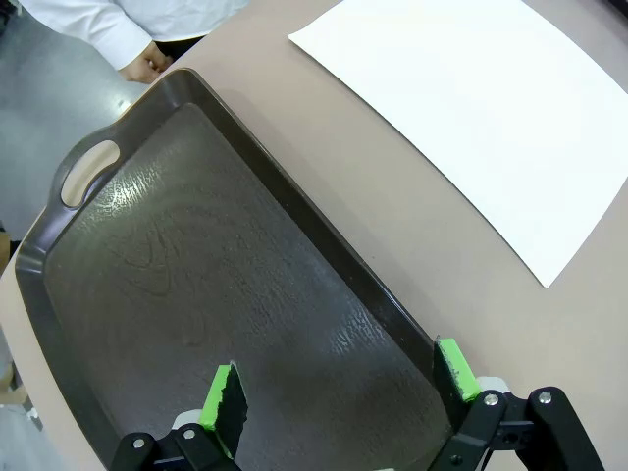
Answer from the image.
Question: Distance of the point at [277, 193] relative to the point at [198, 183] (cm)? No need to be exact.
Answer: 7

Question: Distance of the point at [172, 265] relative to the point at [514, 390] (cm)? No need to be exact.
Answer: 28

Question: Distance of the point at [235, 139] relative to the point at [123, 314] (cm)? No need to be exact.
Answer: 18

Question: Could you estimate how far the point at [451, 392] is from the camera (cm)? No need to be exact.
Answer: 10

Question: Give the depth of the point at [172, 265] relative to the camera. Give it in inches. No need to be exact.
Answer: 11

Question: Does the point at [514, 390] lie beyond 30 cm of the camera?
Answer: No

